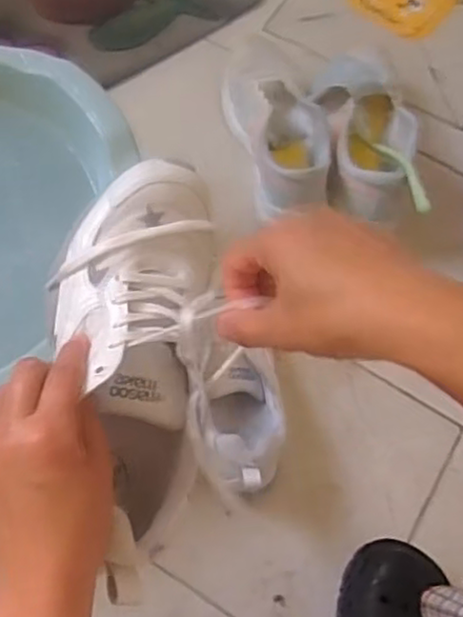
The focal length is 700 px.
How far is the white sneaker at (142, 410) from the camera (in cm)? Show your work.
Edge pixels: (153, 160), (114, 603)
Real size parallel to the image plane ≈ 26.6 cm
Apparent size = √((153 − 114)² + (603 − 160)²) = 445 px
Distance = focal length × real size / apparent size = 700 × 26.6 / 445 = 41.8 cm
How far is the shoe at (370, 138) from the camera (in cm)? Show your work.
Edge pixels: (351, 51), (387, 222)
Real size parallel to the image plane ≈ 20.5 cm
Apparent size = √((387 − 351)² + (222 − 51)²) = 175 px
Distance = focal length × real size / apparent size = 700 × 20.5 / 175 = 82.0 cm
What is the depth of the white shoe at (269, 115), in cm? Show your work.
Edge pixels: (251, 35), (309, 206)
Real size parallel to the image plane ≈ 21.4 cm
Apparent size = √((309 − 251)² + (206 − 35)²) = 181 px
Distance = focal length × real size / apparent size = 700 × 21.4 / 181 = 82.8 cm
